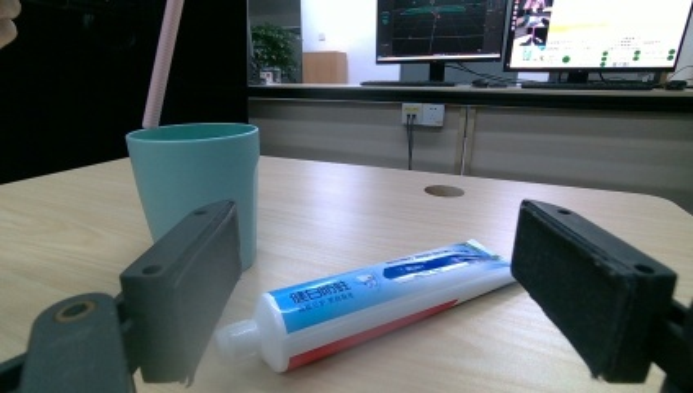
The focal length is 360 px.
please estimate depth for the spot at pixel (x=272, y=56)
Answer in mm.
2429
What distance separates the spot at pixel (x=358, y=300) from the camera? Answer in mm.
181
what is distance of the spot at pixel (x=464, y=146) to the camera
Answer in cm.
142.3
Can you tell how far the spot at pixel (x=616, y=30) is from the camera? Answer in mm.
1337
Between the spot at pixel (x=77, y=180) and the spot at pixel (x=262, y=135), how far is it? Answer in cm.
128.6
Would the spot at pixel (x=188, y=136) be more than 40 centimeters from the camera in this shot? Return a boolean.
false
